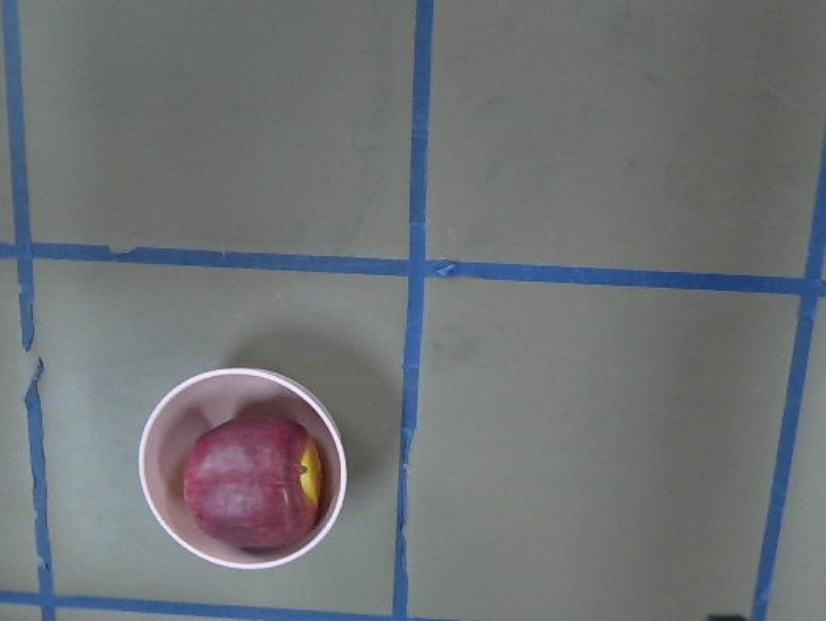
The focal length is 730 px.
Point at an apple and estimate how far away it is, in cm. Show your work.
Pixel: (255, 470)
Endpoints: (184, 484), (321, 484)
Apparent size = 321 - 184 = 137 px
Real size ≈ 7.6 cm
Distance = focal length · real size / apparent size = 730 · 7.6 / 137 = 40.5 cm
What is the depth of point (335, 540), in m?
0.480
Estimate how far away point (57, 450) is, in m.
0.475
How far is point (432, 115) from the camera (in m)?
0.419
